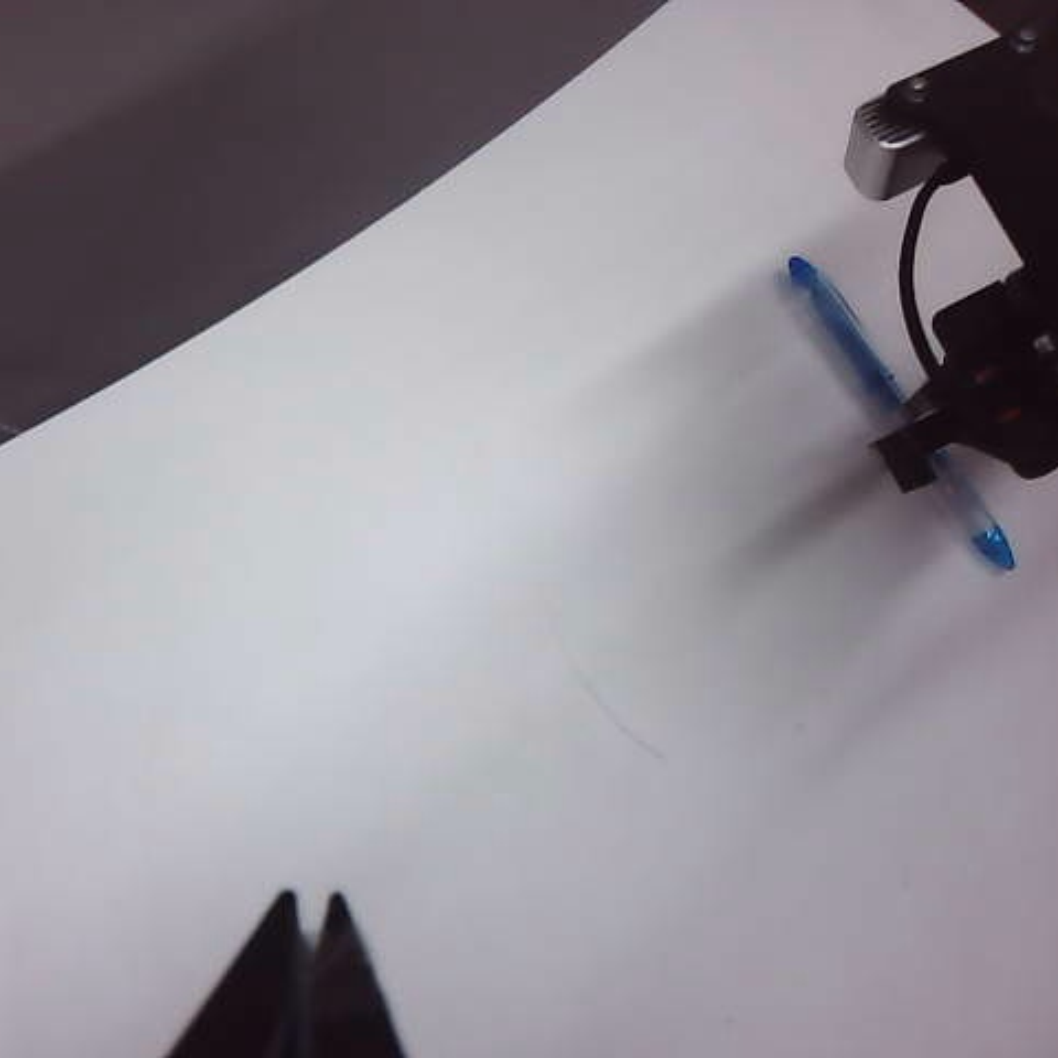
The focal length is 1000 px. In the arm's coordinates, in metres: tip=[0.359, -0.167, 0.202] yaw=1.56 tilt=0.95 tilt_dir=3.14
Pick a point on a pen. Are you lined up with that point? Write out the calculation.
Pen: at (845, 349)
Going straight down, the gripper lands at: (371, 988)
Error right in the image ~ 0.191 m
Error up in the image ~ 0.250 m
Image right, in the arm's axes = (cos(yaw), sin(yaw)) = (cos(1.56), sin(1.56)) = (0.011, 1.000)
Image up, in the arm's axes = (-sin(yaw), cos(yaw)) = (-1.000, 0.011)
Move = error right * image right + error up * image up = 0.191 * (0.011, 1.000) + 0.250 * (-1.000, 0.011) = (-0.248, 0.194) m
Target = tip + move = (0.359, -0.167) + (-0.248, 0.194) = (0.111, 0.027) m
Distance to move = sqrt((-0.248)**2 + 0.194**2) = 0.315 m
Lined up (within 0.02 m)? 0.315 >= 0.02, so no
